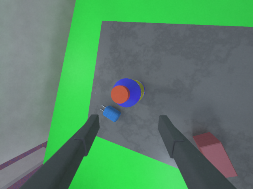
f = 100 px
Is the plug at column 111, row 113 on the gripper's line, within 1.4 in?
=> no
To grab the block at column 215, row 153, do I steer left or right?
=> right
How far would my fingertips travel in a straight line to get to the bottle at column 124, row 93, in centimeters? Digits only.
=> 6.2
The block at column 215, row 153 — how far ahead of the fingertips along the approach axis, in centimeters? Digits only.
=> 5.9
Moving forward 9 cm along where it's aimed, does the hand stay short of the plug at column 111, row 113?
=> yes
